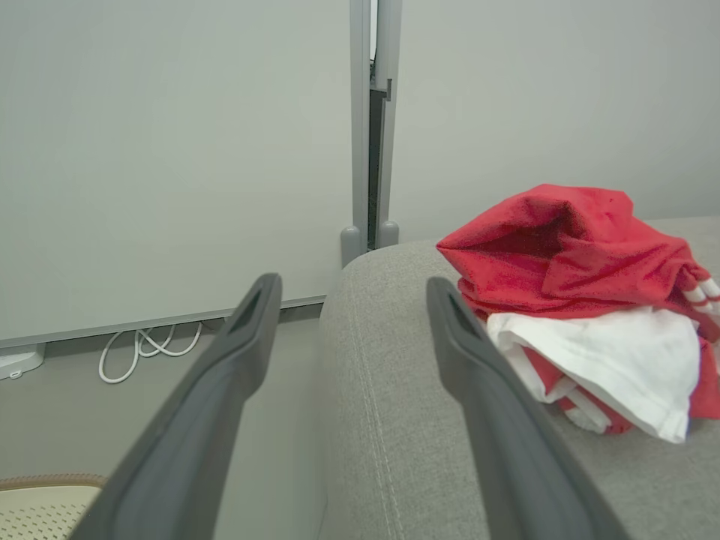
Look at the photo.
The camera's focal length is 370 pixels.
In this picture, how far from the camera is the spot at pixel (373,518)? 22.6 centimetres
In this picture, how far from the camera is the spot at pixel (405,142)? 64.4 centimetres
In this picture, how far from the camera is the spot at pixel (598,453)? 21.4 centimetres
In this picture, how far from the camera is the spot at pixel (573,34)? 58.7 centimetres
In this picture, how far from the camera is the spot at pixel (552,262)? 23.1 centimetres
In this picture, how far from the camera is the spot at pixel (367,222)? 72.2 centimetres
